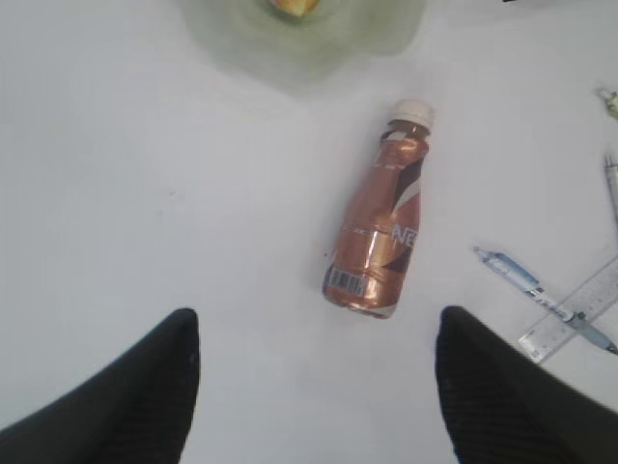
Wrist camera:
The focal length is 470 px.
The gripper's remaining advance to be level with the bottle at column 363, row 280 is 194mm.
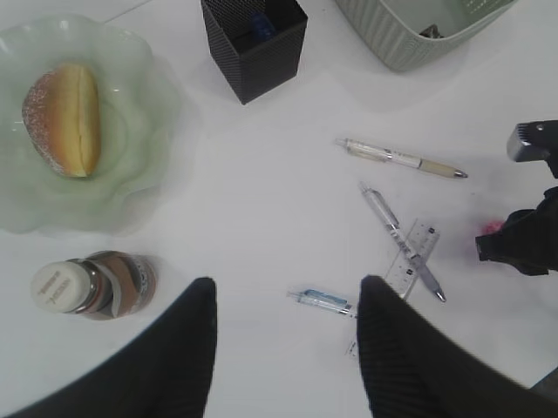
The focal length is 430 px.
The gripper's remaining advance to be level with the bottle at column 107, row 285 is 167mm.
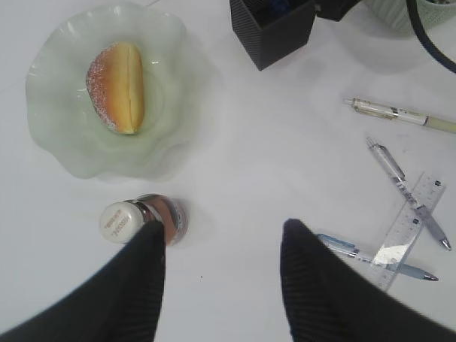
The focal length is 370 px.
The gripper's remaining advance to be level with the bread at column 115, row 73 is 329mm.
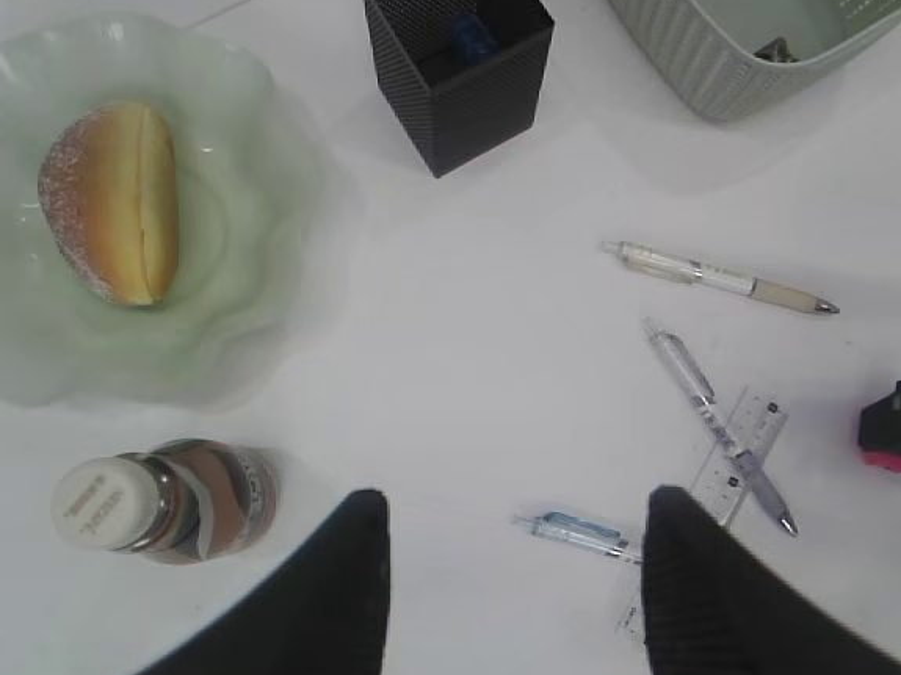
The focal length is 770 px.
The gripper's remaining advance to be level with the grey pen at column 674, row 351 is 319mm.
